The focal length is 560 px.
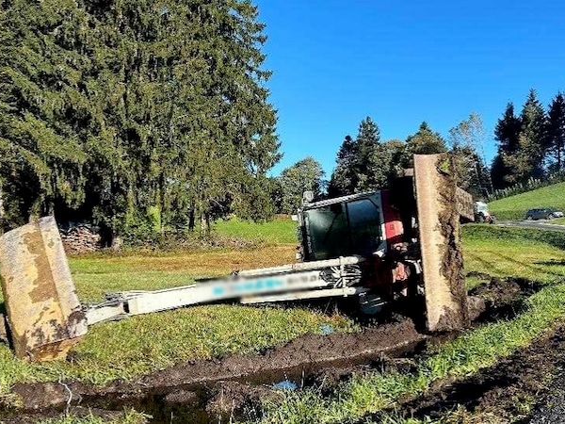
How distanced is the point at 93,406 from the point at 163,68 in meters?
21.5

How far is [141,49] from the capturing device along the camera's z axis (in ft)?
81.1

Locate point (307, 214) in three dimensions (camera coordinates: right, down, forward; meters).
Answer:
(0.48, 0.05, 10.93)

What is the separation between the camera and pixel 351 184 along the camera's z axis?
78.4 meters

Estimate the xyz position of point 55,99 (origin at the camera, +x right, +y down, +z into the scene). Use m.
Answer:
(-9.50, -4.70, 22.89)

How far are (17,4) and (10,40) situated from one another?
5.27ft

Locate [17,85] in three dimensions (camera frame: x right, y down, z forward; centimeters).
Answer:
(-1112, -531, 2290)

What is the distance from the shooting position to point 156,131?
81.4ft

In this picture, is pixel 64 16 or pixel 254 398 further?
pixel 64 16

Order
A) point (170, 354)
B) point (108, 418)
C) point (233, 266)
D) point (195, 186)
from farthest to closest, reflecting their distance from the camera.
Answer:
point (195, 186) → point (233, 266) → point (170, 354) → point (108, 418)

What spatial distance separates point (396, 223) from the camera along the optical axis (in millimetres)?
9560

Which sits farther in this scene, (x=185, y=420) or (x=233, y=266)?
(x=233, y=266)

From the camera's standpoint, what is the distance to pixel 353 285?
9148mm

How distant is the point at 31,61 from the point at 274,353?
67.2ft

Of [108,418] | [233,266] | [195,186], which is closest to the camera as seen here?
[108,418]

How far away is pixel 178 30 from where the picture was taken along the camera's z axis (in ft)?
85.7

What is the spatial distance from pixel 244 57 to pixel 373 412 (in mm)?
29271

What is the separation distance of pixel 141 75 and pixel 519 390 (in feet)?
75.9

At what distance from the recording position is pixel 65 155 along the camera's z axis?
22.8 m

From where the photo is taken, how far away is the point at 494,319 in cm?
926

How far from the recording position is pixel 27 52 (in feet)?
75.9

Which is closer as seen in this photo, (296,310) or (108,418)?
(108,418)

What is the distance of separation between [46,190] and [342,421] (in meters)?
22.0
